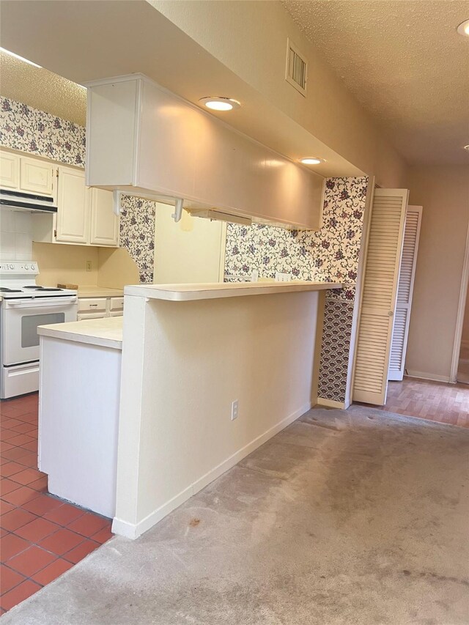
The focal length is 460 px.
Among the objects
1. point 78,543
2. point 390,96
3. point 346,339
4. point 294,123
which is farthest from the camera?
point 346,339

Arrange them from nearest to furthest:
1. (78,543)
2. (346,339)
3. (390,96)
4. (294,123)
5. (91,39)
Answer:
(91,39)
(78,543)
(294,123)
(390,96)
(346,339)

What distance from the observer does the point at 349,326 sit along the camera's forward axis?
404 cm

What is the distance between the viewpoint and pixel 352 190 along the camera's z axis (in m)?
3.94

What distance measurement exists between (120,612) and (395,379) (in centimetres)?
449

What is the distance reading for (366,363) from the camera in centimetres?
432

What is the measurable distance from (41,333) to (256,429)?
1.55 meters

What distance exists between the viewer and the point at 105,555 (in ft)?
6.36

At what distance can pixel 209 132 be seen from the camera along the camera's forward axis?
8.13 feet

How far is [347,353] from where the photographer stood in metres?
4.08

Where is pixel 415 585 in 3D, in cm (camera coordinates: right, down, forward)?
(75, 113, 189)

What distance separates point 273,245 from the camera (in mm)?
4160

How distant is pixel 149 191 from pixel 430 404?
12.2 feet

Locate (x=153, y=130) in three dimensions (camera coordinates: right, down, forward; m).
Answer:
(-0.37, -0.82, 2.07)

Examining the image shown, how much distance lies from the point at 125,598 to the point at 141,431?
64 cm

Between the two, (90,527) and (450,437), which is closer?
(90,527)

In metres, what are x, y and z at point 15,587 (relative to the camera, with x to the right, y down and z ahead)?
(-0.85, 1.06, 1.76)

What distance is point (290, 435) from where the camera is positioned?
11.3 feet

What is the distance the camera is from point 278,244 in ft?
13.6

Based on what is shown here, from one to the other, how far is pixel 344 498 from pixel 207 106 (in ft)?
7.35

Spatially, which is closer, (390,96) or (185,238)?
(390,96)

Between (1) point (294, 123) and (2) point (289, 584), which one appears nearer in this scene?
(2) point (289, 584)

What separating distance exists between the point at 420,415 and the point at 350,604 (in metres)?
2.78
